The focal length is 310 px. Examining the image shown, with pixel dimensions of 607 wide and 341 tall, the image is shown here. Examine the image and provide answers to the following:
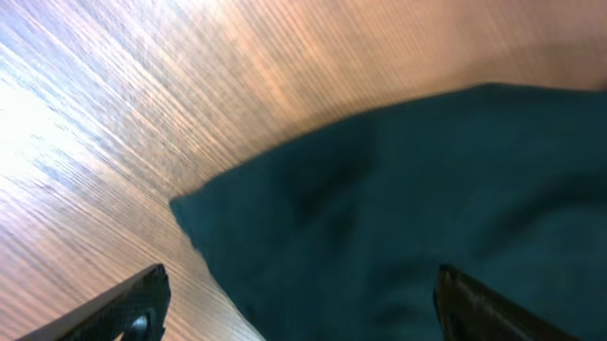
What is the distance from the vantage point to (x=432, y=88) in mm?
164

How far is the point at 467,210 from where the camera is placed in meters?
0.196

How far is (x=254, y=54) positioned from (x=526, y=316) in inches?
5.32

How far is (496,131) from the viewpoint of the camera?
0.178m

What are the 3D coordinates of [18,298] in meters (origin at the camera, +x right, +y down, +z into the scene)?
(-0.153, 0.069, 0.164)

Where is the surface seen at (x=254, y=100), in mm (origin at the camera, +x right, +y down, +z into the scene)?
(-24, -34, 150)

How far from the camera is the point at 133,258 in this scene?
0.167 m

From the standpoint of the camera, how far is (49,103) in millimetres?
135

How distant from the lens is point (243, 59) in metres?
0.142

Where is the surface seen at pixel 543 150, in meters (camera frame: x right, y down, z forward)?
(0.148, -0.013, 0.188)

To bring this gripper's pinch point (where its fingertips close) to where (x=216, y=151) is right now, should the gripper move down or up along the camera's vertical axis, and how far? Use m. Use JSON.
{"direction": "up", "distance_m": 0.044}

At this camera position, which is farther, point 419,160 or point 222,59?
point 419,160

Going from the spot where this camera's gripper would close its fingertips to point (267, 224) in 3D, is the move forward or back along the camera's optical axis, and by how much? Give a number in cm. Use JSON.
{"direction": "forward", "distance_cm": 7.9}

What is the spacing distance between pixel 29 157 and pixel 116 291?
111mm

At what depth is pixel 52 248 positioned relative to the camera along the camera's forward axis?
0.158m

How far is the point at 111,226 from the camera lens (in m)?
0.159

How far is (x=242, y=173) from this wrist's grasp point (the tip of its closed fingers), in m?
0.080

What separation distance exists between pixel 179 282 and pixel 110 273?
37 millimetres

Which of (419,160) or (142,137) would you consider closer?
(142,137)

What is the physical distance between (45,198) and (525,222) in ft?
0.931

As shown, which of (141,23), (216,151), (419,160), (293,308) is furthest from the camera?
(293,308)

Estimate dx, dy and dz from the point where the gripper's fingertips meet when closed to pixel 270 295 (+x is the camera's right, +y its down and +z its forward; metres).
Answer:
(-0.020, 0.044, 0.096)

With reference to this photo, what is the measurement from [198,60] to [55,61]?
59mm

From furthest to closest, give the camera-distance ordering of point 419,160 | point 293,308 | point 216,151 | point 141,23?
point 293,308
point 419,160
point 216,151
point 141,23

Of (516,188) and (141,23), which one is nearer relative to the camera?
(141,23)

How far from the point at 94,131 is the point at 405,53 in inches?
6.09

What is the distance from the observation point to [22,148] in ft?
0.456
